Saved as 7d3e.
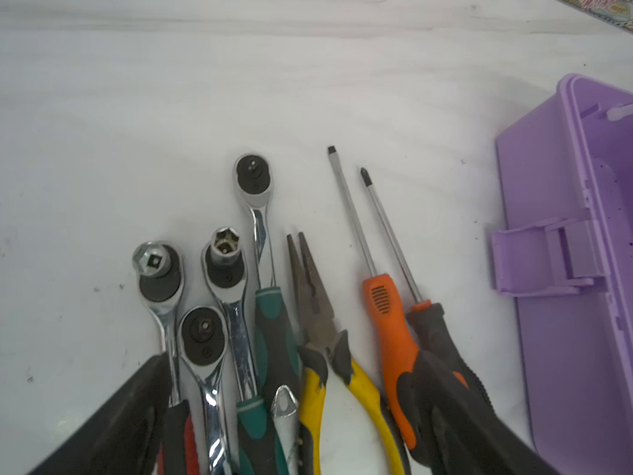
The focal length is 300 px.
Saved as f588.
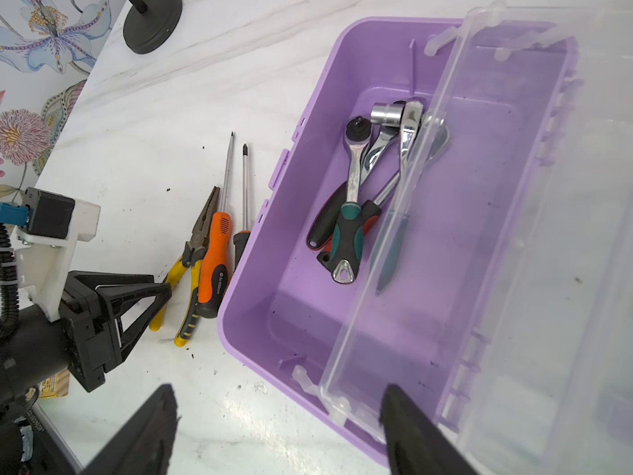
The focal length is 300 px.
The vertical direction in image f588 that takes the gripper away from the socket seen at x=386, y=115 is down.
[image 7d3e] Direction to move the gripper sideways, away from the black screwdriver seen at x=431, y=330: left.
